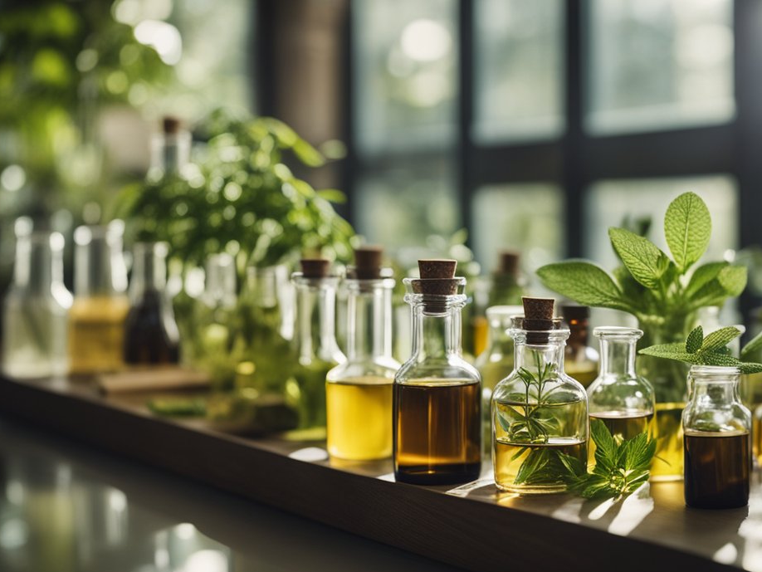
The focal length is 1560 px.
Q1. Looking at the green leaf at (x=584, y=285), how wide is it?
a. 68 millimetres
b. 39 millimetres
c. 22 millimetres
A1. c

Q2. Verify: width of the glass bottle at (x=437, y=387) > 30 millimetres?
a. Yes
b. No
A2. a

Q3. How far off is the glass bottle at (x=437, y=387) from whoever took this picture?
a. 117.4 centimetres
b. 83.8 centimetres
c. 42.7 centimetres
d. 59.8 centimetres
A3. b

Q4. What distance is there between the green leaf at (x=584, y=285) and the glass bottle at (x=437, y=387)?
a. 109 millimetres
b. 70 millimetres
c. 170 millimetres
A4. a

